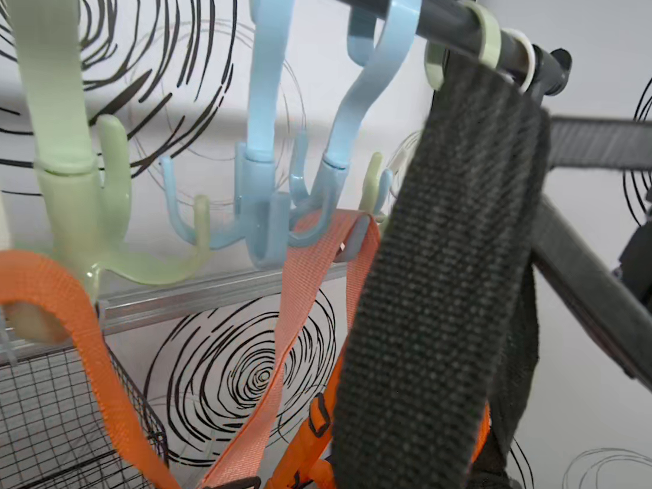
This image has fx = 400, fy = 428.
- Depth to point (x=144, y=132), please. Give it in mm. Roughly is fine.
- Roughly 441 mm
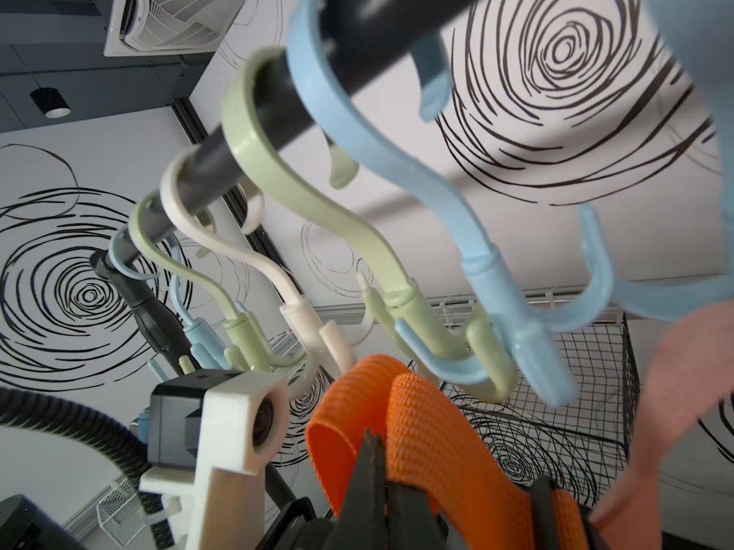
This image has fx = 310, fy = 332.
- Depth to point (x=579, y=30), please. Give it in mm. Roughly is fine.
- Roughly 271 mm
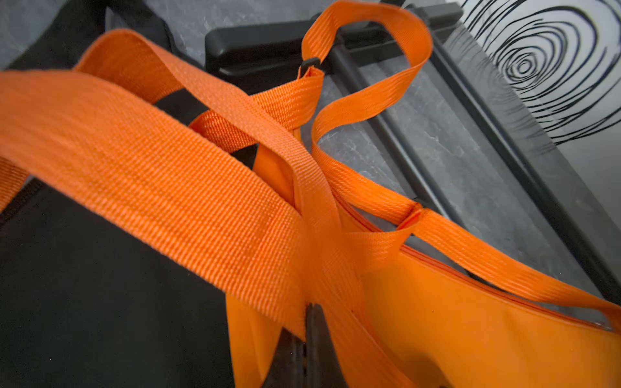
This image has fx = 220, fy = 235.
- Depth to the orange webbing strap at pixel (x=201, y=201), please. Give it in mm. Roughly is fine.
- Roughly 75 mm
